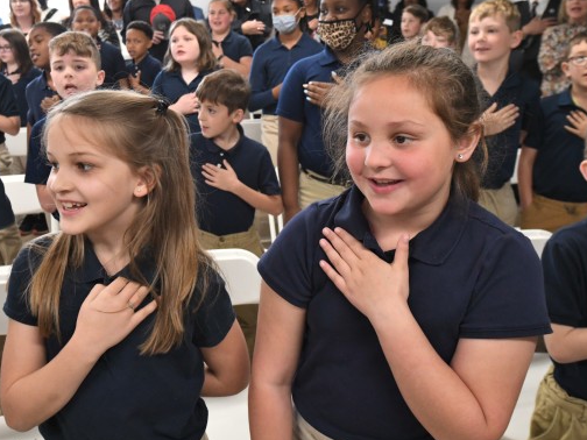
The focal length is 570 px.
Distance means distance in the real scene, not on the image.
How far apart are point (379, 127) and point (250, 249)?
1.42 meters

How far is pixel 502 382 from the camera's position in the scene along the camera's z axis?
0.80 meters

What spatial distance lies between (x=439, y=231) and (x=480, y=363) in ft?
0.64

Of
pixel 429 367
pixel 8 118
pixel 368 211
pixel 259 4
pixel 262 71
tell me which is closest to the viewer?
pixel 429 367

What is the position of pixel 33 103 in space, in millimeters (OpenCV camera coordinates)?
(-1267, -572, 2825)

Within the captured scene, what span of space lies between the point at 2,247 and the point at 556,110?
8.05 ft

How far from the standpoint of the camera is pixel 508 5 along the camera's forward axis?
2254mm

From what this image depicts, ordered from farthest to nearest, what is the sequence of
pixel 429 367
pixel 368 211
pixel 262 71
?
pixel 262 71
pixel 368 211
pixel 429 367

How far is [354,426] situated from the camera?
89 cm

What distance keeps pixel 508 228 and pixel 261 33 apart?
4551mm

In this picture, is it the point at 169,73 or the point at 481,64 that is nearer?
the point at 481,64

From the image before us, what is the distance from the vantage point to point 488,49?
2.16 m

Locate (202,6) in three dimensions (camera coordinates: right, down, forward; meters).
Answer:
(-1.23, -2.88, 7.70)

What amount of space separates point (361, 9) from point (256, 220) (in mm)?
1006

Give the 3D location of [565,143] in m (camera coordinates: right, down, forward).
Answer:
(1.08, -0.30, 2.25)

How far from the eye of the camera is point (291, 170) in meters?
2.24

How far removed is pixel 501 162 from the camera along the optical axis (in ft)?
7.02

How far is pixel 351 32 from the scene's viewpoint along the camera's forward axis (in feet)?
6.53

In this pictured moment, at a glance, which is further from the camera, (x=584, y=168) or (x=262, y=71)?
(x=262, y=71)

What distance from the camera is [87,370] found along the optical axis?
0.95m

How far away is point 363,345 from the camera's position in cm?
87

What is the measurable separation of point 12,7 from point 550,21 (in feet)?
13.6

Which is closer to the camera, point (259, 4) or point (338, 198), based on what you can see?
point (338, 198)
